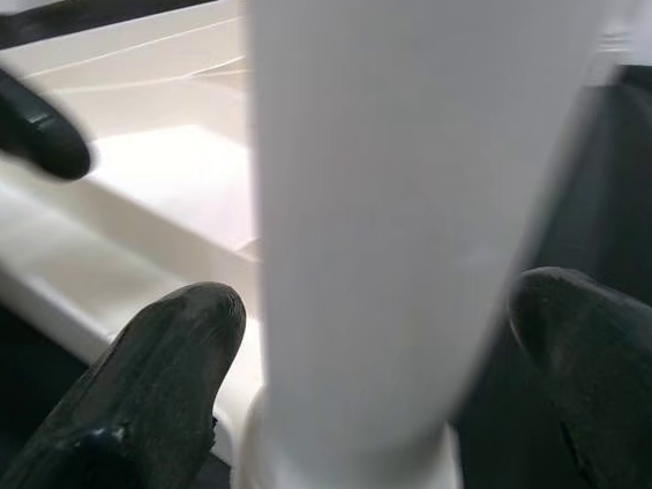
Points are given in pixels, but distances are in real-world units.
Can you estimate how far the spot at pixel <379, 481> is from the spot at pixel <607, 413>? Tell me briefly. About 1.7 in.
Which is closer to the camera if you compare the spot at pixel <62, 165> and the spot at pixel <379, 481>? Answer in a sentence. It looks like the spot at pixel <379, 481> is nearer.
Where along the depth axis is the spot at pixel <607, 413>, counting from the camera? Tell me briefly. 2.7 in, roughly.
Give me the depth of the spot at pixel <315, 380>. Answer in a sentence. It's roughly 3.2 in from the lens.
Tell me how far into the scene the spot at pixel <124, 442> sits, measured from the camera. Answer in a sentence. It's 2.2 in away.
